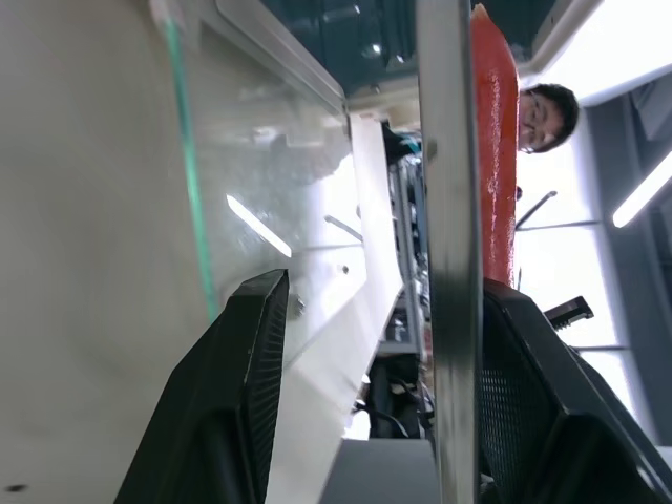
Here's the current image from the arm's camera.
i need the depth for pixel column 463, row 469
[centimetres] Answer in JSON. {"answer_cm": 7.3}
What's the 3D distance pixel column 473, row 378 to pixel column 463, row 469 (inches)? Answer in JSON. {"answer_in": 0.7}
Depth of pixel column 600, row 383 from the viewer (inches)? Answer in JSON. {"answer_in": 2.4}
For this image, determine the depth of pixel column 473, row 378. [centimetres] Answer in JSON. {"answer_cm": 6.7}
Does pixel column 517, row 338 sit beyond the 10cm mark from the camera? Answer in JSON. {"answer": false}
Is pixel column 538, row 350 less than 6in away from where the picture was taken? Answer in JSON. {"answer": true}
